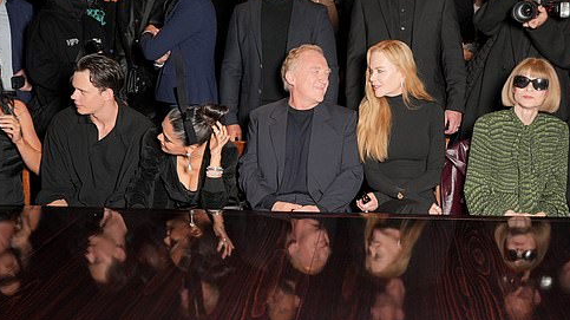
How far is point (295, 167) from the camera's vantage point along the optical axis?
3625 millimetres

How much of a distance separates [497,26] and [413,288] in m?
2.34

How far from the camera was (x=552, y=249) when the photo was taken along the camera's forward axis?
2.35 meters

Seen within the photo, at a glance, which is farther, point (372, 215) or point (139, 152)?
point (139, 152)

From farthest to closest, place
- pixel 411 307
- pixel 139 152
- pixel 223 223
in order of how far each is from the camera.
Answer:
pixel 139 152
pixel 223 223
pixel 411 307

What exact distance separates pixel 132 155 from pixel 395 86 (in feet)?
3.50

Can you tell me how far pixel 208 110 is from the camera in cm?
347

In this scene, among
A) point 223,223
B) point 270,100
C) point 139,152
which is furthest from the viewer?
point 270,100

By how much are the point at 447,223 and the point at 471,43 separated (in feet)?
8.36

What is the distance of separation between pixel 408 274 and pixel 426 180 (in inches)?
60.1

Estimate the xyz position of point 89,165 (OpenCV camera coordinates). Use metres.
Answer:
(-0.77, 0.02, 3.66)

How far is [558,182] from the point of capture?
11.8 ft

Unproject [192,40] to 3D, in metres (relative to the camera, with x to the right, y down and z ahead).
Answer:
(-0.43, -0.55, 4.33)

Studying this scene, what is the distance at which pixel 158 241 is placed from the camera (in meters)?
2.41

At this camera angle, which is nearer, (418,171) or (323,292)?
(323,292)

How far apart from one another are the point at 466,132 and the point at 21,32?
2.46 meters

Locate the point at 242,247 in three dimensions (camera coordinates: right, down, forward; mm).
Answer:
(-109, 223, 2380)

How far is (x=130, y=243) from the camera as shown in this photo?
7.82 ft

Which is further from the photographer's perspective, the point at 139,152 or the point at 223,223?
the point at 139,152

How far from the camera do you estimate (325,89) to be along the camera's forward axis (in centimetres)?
360

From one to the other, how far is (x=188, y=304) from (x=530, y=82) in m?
2.07

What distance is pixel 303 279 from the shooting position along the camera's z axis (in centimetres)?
212

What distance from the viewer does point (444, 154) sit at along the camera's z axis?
3.70 m
